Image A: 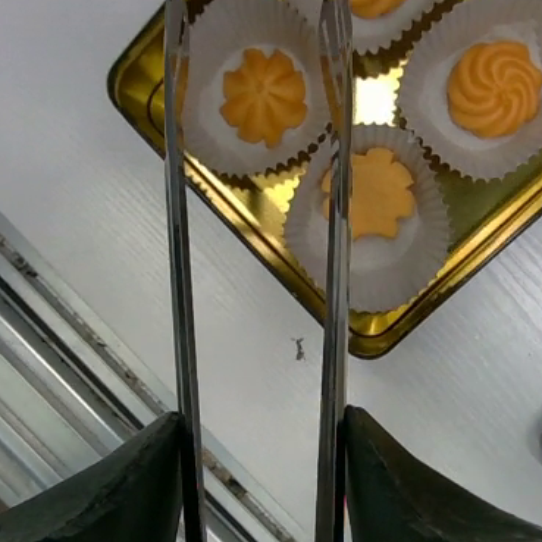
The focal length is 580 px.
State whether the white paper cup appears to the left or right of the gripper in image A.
Right.
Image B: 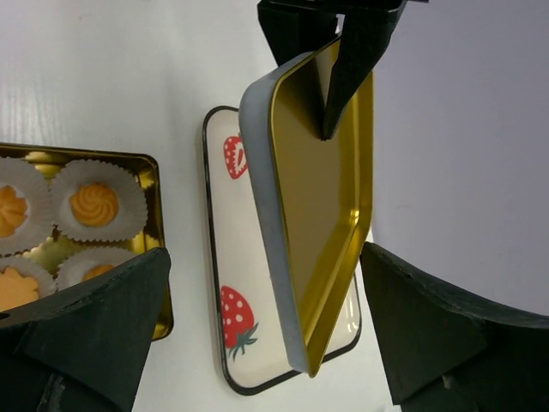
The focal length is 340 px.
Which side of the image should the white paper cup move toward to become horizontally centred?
Right.
